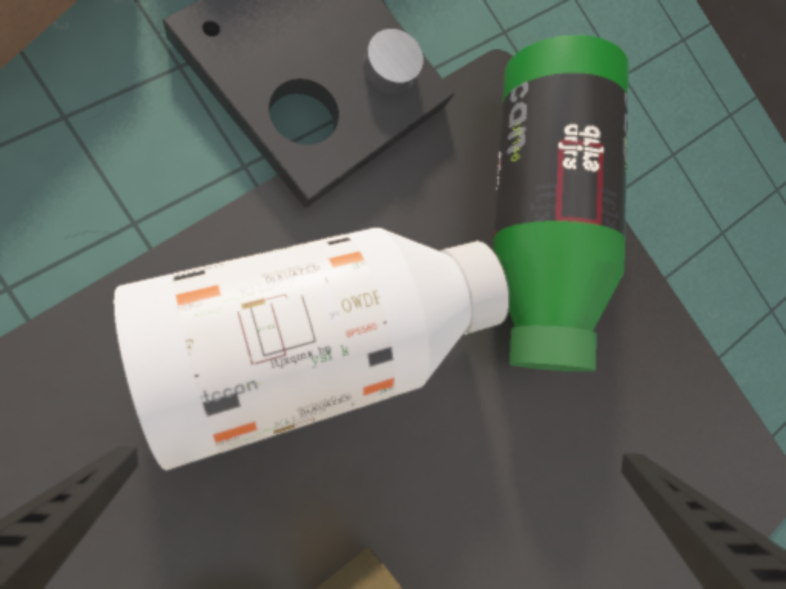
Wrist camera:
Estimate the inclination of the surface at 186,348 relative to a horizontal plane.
6°
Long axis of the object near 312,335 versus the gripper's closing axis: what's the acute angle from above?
18°
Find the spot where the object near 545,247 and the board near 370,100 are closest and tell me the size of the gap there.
1.9 cm
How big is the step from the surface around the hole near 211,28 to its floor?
0.7 cm
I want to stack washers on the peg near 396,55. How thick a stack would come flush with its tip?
1.0 cm
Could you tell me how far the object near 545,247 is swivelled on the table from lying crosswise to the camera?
84°
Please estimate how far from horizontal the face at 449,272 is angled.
38°
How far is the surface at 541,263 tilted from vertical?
41°
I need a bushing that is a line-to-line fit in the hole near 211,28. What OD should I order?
0.6 cm
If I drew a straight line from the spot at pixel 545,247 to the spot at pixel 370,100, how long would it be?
8.7 cm
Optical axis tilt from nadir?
18°
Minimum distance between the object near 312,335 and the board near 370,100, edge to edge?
2.2 cm
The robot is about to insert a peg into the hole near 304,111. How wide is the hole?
2.6 cm
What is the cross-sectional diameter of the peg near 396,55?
2.1 cm
